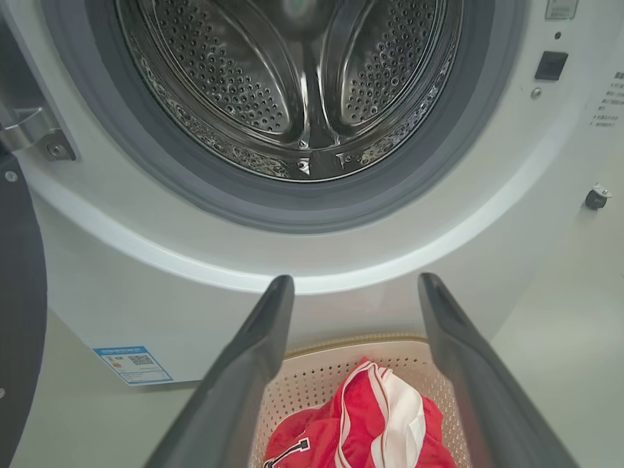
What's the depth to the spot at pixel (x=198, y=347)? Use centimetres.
The depth is 41.4 centimetres.

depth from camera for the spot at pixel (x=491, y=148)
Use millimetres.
That's 271 millimetres.

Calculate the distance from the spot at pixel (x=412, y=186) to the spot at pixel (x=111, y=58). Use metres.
Somewhere around 0.258 metres.

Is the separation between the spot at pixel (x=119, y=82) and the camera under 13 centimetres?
no

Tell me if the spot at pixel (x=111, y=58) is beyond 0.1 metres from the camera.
yes

